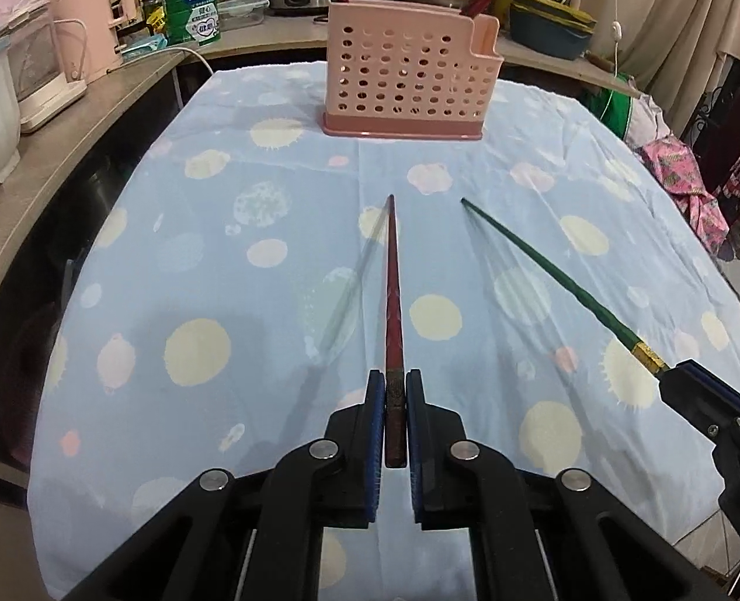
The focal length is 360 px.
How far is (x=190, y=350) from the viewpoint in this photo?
205 millimetres

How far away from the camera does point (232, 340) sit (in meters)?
0.212

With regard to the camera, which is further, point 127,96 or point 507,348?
point 127,96

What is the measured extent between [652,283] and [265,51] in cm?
73.4

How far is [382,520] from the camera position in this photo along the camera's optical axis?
0.157 m

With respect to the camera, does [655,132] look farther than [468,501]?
Yes

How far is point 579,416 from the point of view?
0.625ft

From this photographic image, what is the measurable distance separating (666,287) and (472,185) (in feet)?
0.715

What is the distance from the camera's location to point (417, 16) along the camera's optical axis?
0.248m

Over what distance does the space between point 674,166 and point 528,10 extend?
600 millimetres

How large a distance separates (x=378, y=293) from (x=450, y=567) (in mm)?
173

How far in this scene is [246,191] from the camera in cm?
28.9

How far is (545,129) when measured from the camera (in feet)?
1.350

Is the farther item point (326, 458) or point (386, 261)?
point (386, 261)

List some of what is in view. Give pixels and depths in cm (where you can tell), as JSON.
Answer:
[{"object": "pink kettle", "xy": [101, 18]}, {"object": "pink perforated basket", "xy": [410, 71], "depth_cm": 29.8}, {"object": "green chopstick", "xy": [564, 280]}, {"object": "dark red chopstick", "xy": [392, 287]}]

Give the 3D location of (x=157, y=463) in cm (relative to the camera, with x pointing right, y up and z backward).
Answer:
(-12.1, -9.3, -16.3)

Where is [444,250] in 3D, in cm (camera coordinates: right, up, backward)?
(5.5, 3.7, -26.3)

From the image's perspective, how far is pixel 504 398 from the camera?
0.198m
